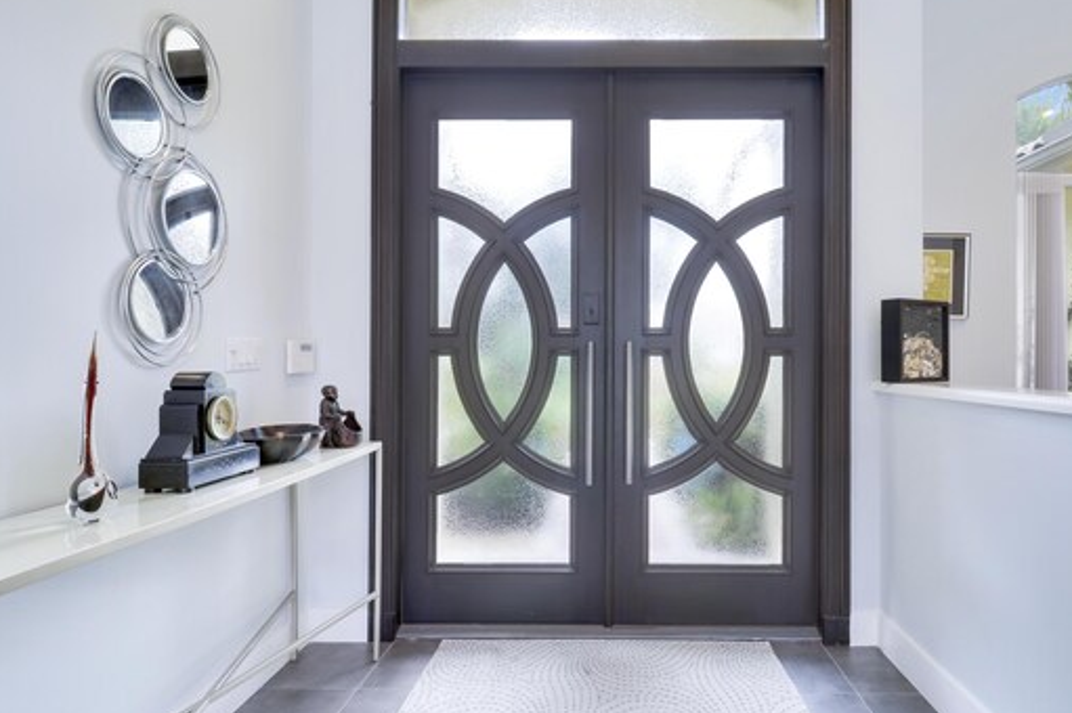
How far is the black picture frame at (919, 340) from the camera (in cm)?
249.0
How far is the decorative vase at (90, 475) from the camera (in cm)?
130.0
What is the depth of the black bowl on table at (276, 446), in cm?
204.7
